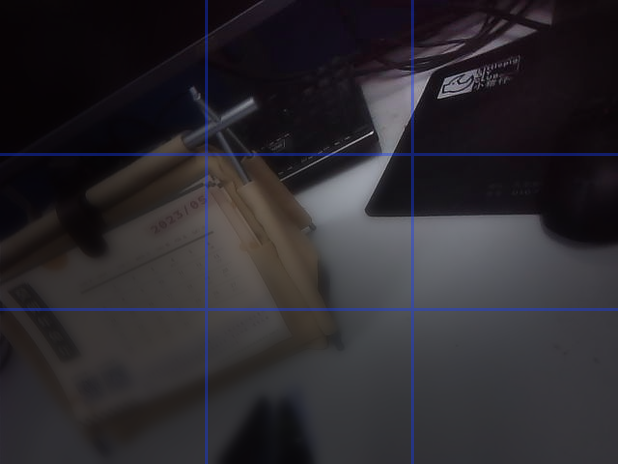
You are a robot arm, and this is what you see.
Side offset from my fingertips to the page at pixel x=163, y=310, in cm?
left by 8.9

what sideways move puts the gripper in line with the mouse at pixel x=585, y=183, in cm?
right by 15.4

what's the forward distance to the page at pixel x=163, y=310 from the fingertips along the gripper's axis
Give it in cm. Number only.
14.6

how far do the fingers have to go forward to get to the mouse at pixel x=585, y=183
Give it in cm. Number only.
16.1

